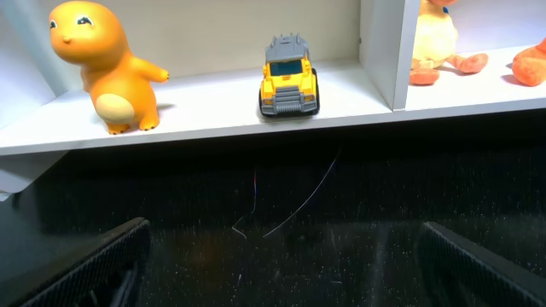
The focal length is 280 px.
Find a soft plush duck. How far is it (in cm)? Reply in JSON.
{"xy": [530, 60], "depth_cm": 26.4}
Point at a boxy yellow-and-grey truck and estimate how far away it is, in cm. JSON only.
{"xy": [288, 89], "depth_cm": 26.5}
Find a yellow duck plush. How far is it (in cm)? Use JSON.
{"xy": [437, 34], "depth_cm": 30.8}
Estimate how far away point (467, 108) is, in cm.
26.8
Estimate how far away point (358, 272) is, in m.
0.24
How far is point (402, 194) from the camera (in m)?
0.32
